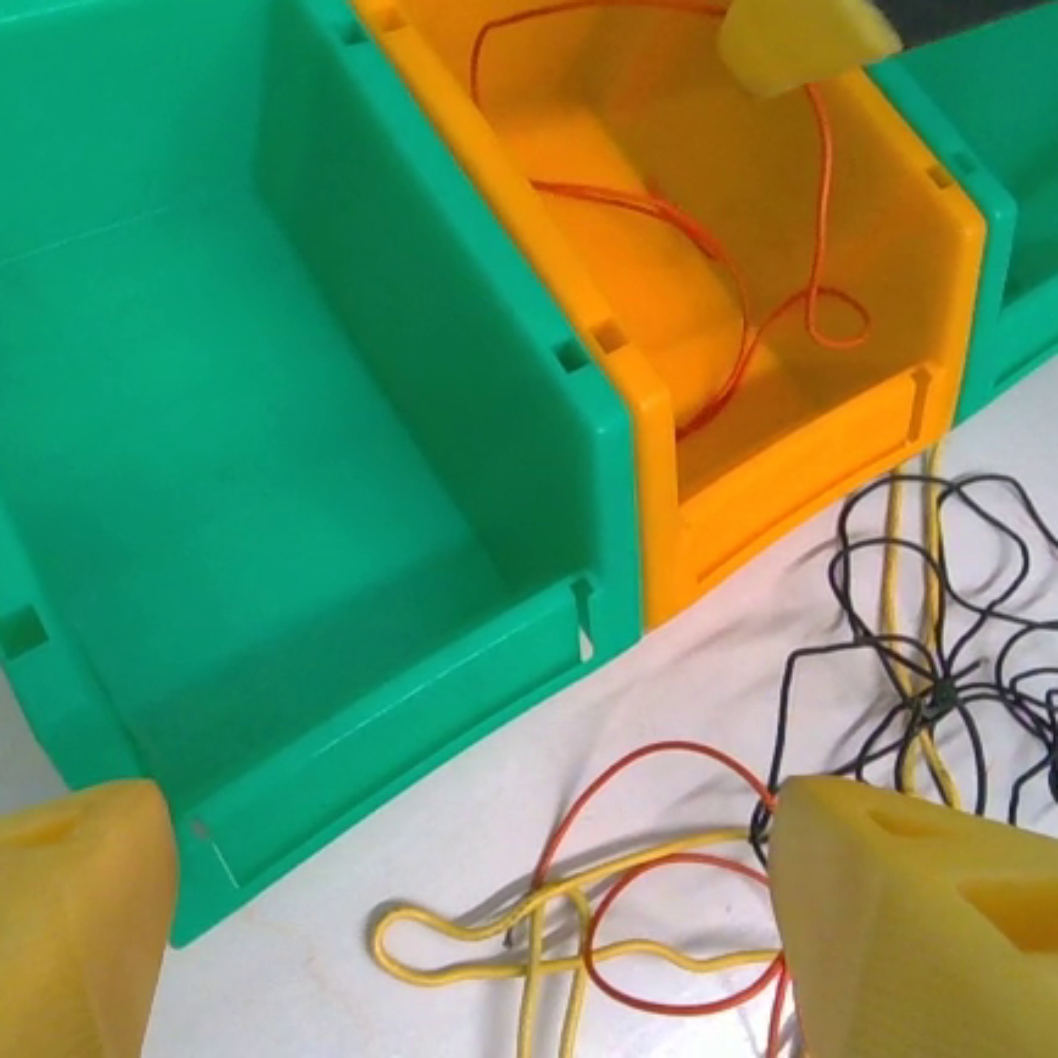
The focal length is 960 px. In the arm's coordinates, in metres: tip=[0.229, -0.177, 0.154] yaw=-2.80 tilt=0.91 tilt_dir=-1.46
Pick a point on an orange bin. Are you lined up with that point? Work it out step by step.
Orange bin: at (596, 96)
Spot straight below the gripper: (298, 876)
Error right in the image ≈ 0.083 m
Error up in the image ≈ 0.240 m
Image right, in the arm's axes = (cos(yaw), sin(yaw)) = (cos(-2.80), sin(-2.80)) = (-0.942, -0.335)
Image up, in the arm's axes = (-sin(yaw), cos(yaw)) = (0.335, -0.942)
Move = error right × image right + error up × image up = 0.083 × (-0.942, -0.335) + 0.240 × (0.335, -0.942) = (0.002, -0.254) m
Target = tip + move = (0.229, -0.177) + (0.002, -0.254) = (0.231, -0.431) m
Length of the move = √(0.002² + (-0.254)²) = 0.254 m
Lined up (within 0.02 m)? 0.254 ≥ 0.02, so no
